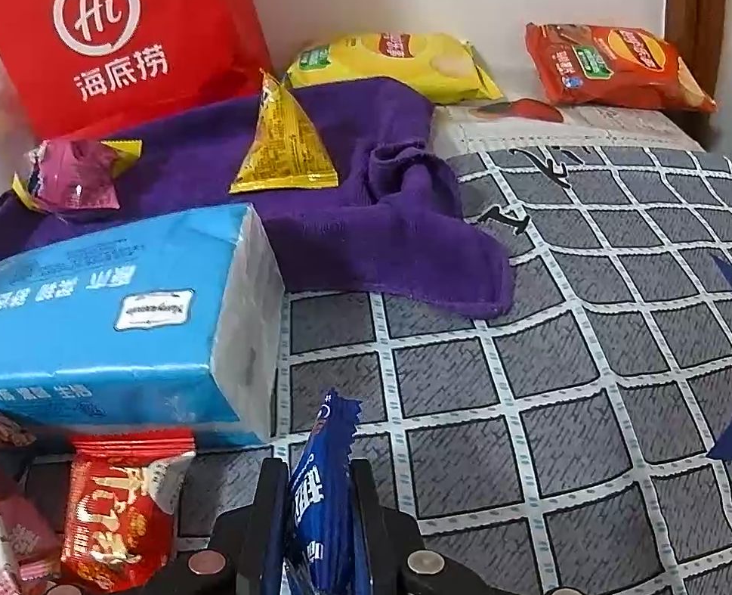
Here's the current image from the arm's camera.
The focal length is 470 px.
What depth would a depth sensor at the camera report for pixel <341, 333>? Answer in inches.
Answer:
The depth is 7.8 inches.
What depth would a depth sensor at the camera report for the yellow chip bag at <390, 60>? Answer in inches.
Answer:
The depth is 14.5 inches.
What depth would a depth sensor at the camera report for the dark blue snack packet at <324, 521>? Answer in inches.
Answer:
The depth is 3.4 inches.
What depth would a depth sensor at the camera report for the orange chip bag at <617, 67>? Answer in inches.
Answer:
The depth is 14.0 inches.
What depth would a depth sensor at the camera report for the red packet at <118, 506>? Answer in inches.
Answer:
The depth is 5.0 inches.
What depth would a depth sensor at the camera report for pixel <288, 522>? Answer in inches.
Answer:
The depth is 3.6 inches.
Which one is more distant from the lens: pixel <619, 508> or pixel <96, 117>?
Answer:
Pixel <96, 117>.
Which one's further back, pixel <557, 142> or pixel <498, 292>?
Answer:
That would be pixel <557, 142>.
